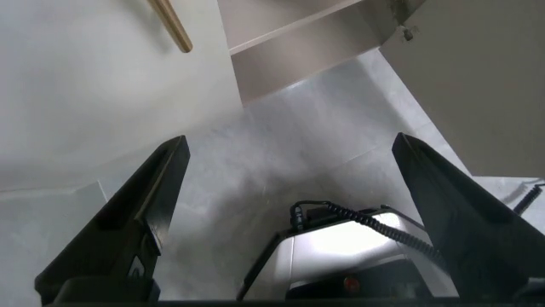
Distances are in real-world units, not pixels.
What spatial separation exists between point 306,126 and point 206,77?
440 millimetres

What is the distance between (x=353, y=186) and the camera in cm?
77.6

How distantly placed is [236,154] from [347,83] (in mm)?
366

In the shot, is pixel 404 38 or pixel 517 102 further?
pixel 404 38

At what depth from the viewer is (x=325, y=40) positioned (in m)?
0.65

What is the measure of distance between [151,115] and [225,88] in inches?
4.59

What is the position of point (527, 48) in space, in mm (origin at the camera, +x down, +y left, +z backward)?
(-163, -381, -411)

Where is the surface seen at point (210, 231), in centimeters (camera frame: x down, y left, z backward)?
(19.3, 16.0, -72.5)

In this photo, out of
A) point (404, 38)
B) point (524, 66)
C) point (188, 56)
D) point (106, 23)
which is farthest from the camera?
point (404, 38)

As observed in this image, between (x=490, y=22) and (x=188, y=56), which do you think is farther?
(x=490, y=22)

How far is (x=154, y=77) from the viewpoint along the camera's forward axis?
0.30m

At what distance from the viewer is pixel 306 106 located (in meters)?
0.76

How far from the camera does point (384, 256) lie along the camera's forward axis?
0.54 meters

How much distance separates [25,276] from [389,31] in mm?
824

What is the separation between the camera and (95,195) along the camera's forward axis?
648 mm

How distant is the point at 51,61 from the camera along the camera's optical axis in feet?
0.67

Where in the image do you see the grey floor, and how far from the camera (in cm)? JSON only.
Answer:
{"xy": [289, 128], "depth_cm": 75.3}

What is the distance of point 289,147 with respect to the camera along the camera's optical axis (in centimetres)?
75.3
